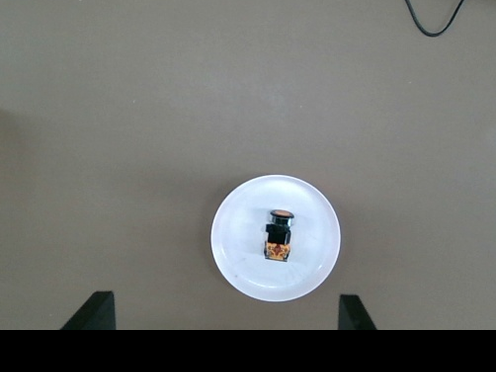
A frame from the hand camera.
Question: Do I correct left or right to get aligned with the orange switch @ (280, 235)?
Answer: right

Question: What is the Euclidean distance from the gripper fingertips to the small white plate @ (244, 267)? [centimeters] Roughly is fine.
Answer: 41

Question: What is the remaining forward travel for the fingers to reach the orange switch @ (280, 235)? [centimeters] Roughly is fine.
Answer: 36

